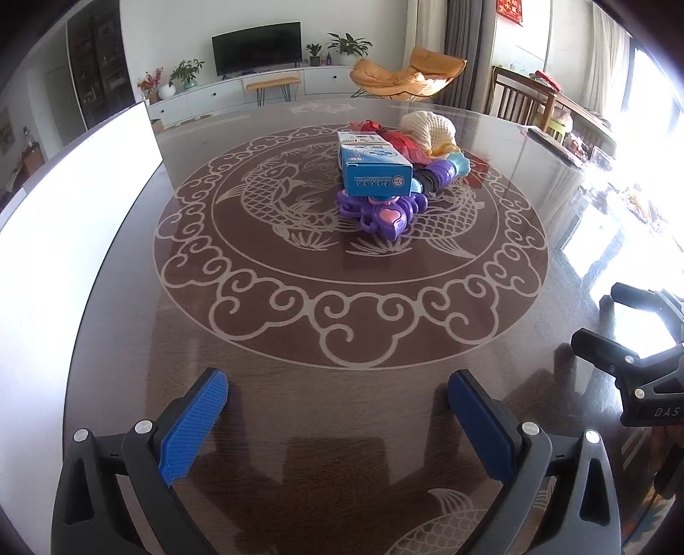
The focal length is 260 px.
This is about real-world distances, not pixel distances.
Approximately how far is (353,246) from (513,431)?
13.8cm

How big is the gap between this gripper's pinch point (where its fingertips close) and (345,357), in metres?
0.008

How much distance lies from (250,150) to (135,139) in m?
0.151

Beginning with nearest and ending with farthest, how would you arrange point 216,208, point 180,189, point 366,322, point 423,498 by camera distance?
point 423,498 → point 366,322 → point 216,208 → point 180,189

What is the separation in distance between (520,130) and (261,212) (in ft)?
2.158

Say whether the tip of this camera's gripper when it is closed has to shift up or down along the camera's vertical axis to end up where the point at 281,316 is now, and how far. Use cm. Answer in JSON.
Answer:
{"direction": "up", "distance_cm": 2.4}

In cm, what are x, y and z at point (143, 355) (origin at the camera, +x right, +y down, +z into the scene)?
(-11.3, 3.5, 12.3)

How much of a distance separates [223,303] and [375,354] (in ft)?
0.292

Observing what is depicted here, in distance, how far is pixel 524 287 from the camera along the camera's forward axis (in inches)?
6.09

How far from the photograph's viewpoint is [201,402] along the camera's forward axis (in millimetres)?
86

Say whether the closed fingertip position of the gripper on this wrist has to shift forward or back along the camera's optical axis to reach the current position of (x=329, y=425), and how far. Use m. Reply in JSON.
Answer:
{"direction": "back", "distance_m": 0.024}

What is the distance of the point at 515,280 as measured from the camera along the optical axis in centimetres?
15.9

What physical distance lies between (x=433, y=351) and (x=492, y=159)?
1.039 feet

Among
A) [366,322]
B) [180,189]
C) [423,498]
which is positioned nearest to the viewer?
[423,498]

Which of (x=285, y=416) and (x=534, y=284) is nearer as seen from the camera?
(x=285, y=416)

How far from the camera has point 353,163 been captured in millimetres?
146

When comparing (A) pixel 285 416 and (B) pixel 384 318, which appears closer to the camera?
(A) pixel 285 416

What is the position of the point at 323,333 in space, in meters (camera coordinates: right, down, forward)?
(-0.006, 0.019, 0.133)

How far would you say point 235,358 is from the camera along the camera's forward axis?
125 mm

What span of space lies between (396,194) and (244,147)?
0.231 metres

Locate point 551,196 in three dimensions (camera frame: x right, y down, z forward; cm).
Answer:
(28.6, -13.1, 24.2)

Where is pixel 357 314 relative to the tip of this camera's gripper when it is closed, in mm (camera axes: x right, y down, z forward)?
(12, -25, 10)

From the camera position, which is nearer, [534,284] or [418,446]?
[418,446]

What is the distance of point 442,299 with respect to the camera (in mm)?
148

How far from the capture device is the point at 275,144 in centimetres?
27.7

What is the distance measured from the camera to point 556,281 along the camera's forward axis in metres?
0.159

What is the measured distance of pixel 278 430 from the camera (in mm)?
105
